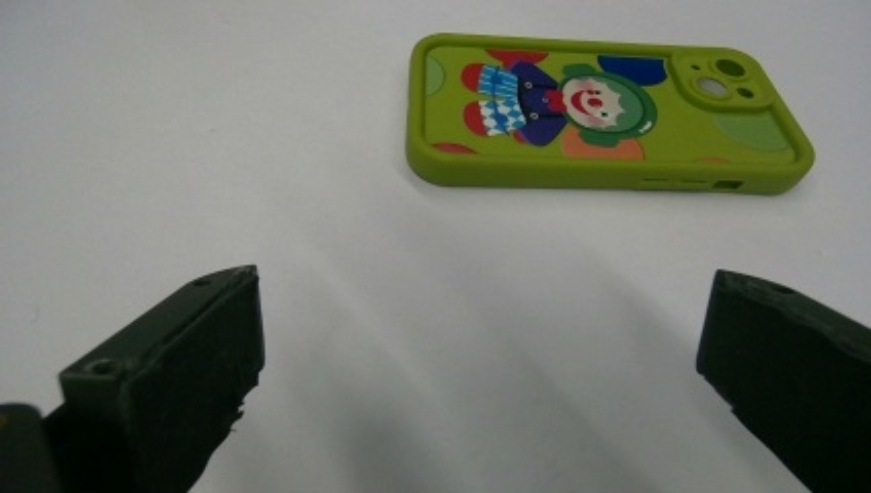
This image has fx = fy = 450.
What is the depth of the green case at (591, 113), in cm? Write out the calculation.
Physical size: about 15.0 cm
Endpoints: (410, 109), (792, 118)
Size in pixels = sqrt((792 - 410)^2 + (118 - 109)^2) = 382 px
Distance from the camera = focal length * physical size / size in pixels = 450 * 15.0 / 382 = 17.7 cm
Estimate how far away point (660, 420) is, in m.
0.123
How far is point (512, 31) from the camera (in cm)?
21.8
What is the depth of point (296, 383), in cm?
12.5
